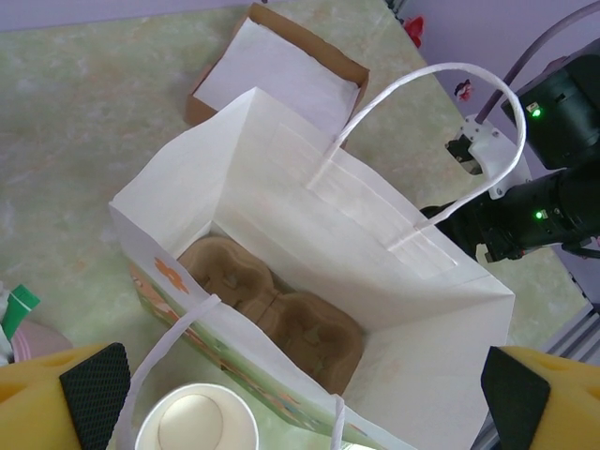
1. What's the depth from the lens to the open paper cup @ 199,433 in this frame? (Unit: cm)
35.9 cm
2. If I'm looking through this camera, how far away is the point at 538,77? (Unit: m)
0.261 m
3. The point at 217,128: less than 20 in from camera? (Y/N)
Y
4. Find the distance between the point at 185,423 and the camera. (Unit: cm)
35.8 cm
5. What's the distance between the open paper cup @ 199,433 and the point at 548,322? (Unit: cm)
53.7 cm
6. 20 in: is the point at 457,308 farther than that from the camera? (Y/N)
N
